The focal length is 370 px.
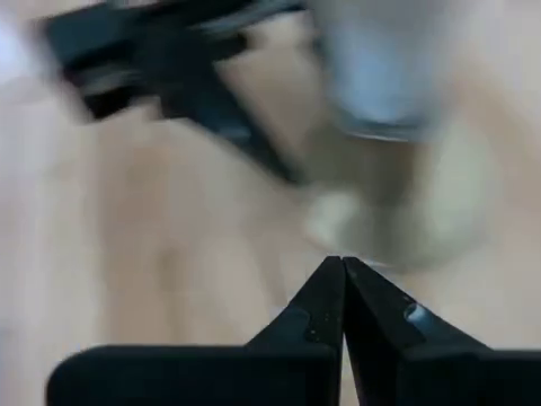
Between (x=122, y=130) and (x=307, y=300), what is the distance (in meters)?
0.229

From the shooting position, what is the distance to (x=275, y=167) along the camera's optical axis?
18.2cm

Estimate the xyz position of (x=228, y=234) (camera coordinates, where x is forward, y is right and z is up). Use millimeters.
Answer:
(210, -23, -17)

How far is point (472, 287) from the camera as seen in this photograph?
16.3 centimetres

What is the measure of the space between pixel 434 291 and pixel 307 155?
0.334 feet

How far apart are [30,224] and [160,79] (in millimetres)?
161

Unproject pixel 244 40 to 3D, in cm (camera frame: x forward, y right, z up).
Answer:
(19.0, -1.3, 8.3)

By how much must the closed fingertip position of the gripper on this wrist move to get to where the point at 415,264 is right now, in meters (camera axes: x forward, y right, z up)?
(0.067, 0.050, -0.011)

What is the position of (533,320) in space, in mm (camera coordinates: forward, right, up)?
(151, 117, -52)

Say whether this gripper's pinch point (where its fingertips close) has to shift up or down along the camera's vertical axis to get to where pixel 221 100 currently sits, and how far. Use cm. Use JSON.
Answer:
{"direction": "up", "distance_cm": 6.4}

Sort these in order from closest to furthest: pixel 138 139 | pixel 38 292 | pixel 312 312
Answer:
1. pixel 312 312
2. pixel 38 292
3. pixel 138 139

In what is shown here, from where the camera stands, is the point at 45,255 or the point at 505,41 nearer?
the point at 505,41

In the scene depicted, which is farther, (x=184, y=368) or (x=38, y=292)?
(x=38, y=292)

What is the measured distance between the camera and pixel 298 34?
25.4 centimetres

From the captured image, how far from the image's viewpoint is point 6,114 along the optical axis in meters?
0.303

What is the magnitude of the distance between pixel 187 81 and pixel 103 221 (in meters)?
0.123

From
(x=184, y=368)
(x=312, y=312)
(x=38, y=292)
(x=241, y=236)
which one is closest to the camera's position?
(x=184, y=368)

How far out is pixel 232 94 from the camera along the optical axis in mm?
166

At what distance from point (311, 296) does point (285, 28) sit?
232mm

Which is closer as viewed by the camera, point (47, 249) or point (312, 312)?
point (312, 312)

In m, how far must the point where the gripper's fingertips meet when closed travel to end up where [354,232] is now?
0.085

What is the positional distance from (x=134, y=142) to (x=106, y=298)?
0.336ft

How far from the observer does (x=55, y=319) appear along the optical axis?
21.9cm

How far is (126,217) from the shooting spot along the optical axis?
23.4 centimetres

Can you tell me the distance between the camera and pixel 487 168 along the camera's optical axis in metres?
0.182

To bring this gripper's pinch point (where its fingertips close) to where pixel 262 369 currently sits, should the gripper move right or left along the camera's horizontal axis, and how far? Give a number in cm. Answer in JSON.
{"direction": "left", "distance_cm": 2.2}

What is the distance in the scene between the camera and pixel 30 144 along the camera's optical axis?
282 millimetres
